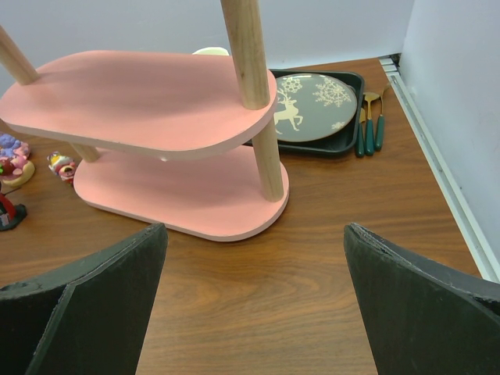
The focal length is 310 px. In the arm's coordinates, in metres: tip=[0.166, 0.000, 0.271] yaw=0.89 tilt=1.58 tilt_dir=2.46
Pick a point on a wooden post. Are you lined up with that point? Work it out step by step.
Wooden post: at (242, 16)
Going straight down, the gripper lands at: (292, 354)
Error right in the picture ≈ -0.005 m
Error up in the picture ≈ 0.184 m
Picture right, in the arm's axes = (cos(yaw), sin(yaw)) = (cos(0.89), sin(0.89)) = (0.629, 0.777)
Picture up, in the arm's axes = (-sin(yaw), cos(yaw)) = (-0.777, 0.629)
Move = error right × picture right + error up × picture up = -0.005 × (0.629, 0.777) + 0.184 × (-0.777, 0.629) = (-0.146, 0.112) m
Goal = tip + move = (0.166, 0.000) + (-0.146, 0.112) = (0.020, 0.112) m
Distance to move = √((-0.146)² + 0.112²) = 0.184 m
Lined up (within 0.02 m)? 0.184 ≥ 0.02, so no
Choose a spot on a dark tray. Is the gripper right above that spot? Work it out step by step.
Dark tray: at (339, 142)
Going straight down, the gripper lands at: (292, 354)
Error right in the picture ≈ 0.106 m
Error up in the picture ≈ 0.325 m
Picture right, in the arm's axes = (cos(yaw), sin(yaw)) = (cos(0.89), sin(0.89)) = (0.629, 0.777)
Picture up, in the arm's axes = (-sin(yaw), cos(yaw)) = (-0.777, 0.629)
Move = error right × picture right + error up × picture up = 0.106 × (0.629, 0.777) + 0.325 × (-0.777, 0.629) = (-0.186, 0.287) m
Goal = tip + move = (0.166, 0.000) + (-0.186, 0.287) = (-0.020, 0.287) m
Distance to move = √((-0.186)² + 0.287²) = 0.342 m
Lined up (within 0.02 m)? 0.342 ≥ 0.02, so no
